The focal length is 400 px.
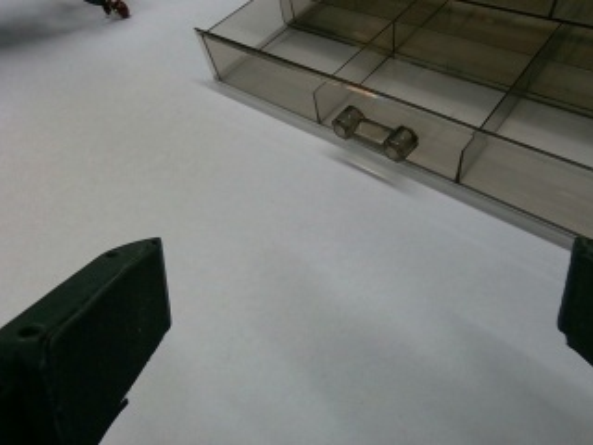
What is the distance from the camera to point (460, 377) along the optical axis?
11.3cm

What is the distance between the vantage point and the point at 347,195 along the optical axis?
162 mm

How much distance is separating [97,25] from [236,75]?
16.1 cm

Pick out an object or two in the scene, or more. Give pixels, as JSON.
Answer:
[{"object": "clear bar handle", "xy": [375, 134]}]

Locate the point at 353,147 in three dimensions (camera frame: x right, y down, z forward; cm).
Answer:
(2.5, -3.3, 17.9)

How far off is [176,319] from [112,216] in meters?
0.064

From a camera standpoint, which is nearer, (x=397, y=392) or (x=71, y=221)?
(x=397, y=392)

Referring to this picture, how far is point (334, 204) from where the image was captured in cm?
16.0

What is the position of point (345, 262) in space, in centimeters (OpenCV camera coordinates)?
(1.8, 1.4, 14.3)

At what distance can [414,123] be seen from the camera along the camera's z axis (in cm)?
14.7

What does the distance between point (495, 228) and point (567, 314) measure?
0.067 metres

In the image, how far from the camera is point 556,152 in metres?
0.156

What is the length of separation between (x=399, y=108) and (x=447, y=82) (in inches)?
2.63

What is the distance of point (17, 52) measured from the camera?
0.294 m

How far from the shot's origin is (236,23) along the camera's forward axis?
22.1 cm

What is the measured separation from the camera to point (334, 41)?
235 millimetres

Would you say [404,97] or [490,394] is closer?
[490,394]

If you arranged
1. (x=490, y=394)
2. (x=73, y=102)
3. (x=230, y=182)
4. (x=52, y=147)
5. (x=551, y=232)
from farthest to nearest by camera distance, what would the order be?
(x=73, y=102) > (x=52, y=147) > (x=230, y=182) > (x=551, y=232) > (x=490, y=394)
